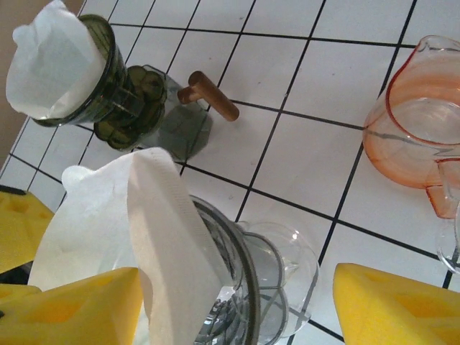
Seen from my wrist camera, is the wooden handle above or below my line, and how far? 24 millimeters up.
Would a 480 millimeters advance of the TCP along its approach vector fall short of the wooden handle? No.
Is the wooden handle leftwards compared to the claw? Yes.
